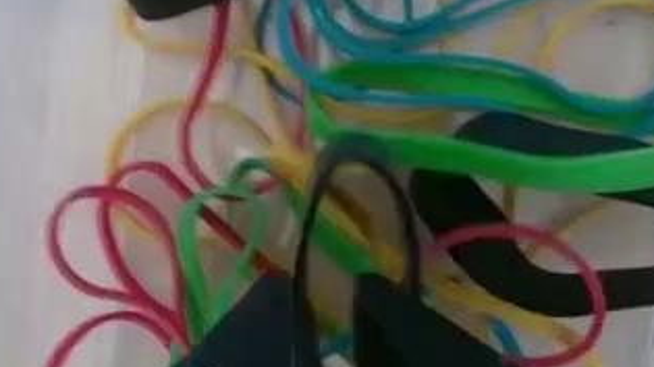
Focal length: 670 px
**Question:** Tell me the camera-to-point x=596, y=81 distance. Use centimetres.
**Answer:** 14.1 centimeters.

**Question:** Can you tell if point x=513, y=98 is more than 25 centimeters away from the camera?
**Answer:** No.

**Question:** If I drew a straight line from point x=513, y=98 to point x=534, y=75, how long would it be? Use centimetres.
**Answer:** 0.7 centimeters.

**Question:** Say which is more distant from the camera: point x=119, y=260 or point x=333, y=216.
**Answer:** Point x=119, y=260.

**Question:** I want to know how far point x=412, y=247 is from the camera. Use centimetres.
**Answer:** 12.0 centimeters.

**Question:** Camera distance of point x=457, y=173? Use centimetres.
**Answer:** 12.1 centimeters.

